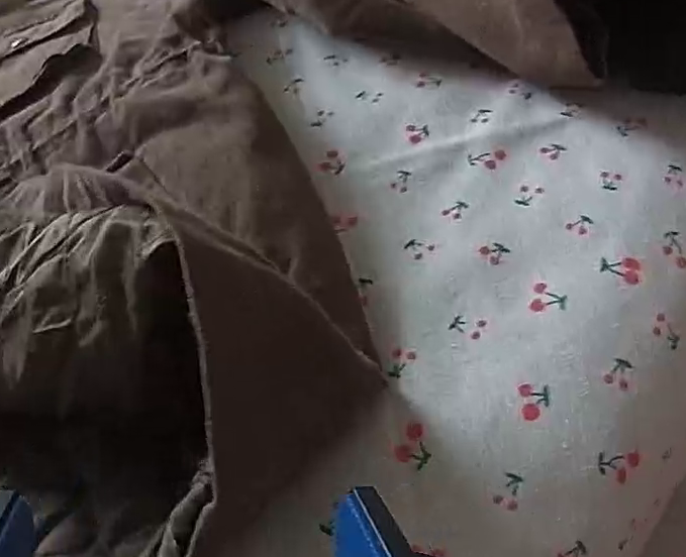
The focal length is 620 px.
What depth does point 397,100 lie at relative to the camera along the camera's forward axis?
31.9 centimetres

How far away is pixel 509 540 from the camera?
187 mm

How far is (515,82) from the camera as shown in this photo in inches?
12.39

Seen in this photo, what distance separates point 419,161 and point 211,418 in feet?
0.551

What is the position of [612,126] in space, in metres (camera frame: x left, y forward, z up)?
(-0.136, 0.280, 0.075)

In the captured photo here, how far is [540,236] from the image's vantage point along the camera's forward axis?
0.824 feet

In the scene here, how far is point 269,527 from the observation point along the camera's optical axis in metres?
0.198

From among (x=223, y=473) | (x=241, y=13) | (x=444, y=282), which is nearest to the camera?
(x=223, y=473)

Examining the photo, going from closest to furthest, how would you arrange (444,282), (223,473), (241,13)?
1. (223,473)
2. (444,282)
3. (241,13)

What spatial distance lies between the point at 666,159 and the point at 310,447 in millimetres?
206

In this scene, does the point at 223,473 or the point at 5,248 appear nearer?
the point at 223,473

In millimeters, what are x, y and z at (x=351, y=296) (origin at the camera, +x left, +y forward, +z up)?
(-3, 245, -7)

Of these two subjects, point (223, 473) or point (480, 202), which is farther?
point (480, 202)

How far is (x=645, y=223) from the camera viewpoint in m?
0.242

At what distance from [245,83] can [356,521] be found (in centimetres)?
26.0

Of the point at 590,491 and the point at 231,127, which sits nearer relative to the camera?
the point at 590,491

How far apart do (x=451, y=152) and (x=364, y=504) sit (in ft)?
0.712

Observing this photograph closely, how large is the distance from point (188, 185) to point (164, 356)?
10.3cm

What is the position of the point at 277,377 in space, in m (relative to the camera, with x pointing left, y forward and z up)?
(0.021, 0.196, -0.032)

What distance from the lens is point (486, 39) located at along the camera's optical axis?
0.312 metres

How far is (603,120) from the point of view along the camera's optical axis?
0.931 feet

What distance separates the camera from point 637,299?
22.4cm

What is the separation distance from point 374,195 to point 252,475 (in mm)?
144
